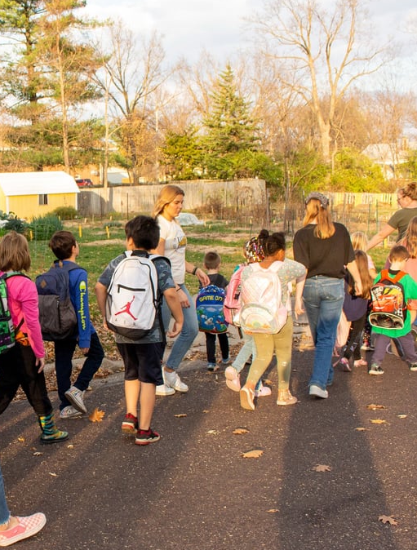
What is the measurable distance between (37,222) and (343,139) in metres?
36.9

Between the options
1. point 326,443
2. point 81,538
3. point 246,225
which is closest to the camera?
point 81,538

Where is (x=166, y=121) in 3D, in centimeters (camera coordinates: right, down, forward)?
(-409, -1509, 6544)

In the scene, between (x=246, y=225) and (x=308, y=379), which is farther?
(x=246, y=225)

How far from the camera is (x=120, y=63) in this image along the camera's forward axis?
201ft

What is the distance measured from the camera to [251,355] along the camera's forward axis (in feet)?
24.0

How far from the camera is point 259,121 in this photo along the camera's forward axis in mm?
54499

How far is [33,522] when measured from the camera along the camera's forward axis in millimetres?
3649

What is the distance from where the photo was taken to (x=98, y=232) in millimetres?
28473

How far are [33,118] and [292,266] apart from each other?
152 feet

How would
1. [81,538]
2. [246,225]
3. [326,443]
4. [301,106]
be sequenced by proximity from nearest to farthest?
1. [81,538]
2. [326,443]
3. [246,225]
4. [301,106]

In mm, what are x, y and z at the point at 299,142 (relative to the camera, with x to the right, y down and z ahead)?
(6319, -9247, 46614)

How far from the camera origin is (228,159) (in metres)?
46.9

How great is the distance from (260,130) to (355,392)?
4816cm

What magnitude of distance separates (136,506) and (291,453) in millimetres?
1361

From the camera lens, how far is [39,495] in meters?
4.12

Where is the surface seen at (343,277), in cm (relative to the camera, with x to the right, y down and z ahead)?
(127, 3, 624)

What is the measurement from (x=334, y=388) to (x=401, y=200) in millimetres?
2778

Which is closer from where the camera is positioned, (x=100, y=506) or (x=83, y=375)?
(x=100, y=506)

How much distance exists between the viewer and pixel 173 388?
6.38 meters

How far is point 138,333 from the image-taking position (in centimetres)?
483

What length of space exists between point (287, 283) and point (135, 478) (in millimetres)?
2254

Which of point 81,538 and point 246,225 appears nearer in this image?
point 81,538
